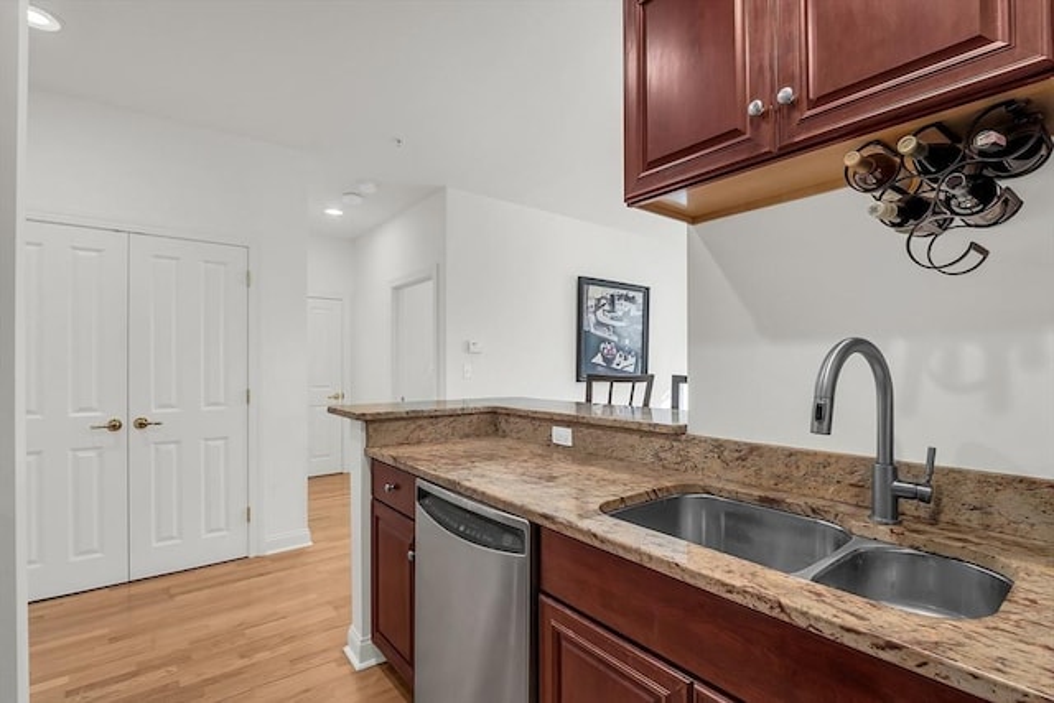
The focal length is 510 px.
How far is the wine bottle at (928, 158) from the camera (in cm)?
96.8
